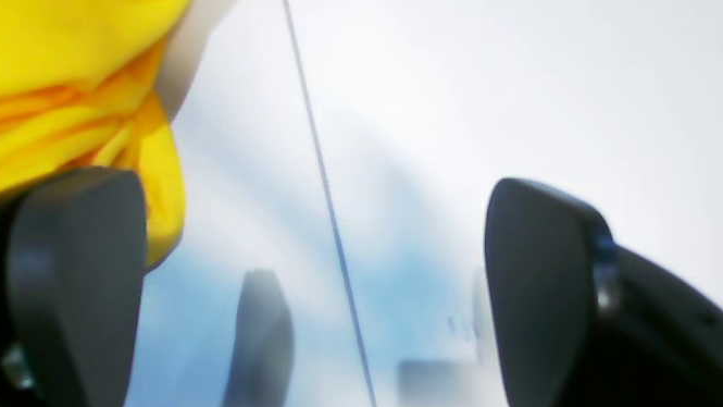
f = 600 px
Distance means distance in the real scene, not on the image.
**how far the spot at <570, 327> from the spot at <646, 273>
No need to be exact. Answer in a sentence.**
The distance of the spot at <570, 327> from the spot at <646, 273> is about 12 millimetres.

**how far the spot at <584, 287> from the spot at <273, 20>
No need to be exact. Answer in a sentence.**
The distance of the spot at <584, 287> from the spot at <273, 20> is about 153 millimetres.

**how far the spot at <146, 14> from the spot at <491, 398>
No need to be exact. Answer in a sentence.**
The distance of the spot at <146, 14> from the spot at <491, 398> is about 153 millimetres.

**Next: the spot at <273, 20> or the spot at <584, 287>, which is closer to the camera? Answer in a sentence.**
Weighing the spot at <273, 20> against the spot at <584, 287> for camera distance, the nearer is the spot at <584, 287>.

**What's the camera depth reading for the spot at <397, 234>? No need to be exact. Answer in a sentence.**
Along the camera's viewing axis, the spot at <397, 234> is 194 millimetres out.

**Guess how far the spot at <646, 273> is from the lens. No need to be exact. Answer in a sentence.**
The spot at <646, 273> has a depth from the camera of 78 millimetres.

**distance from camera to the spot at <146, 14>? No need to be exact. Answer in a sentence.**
The range from the camera to the spot at <146, 14> is 162 millimetres.

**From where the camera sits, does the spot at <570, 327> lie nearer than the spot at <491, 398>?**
Yes.

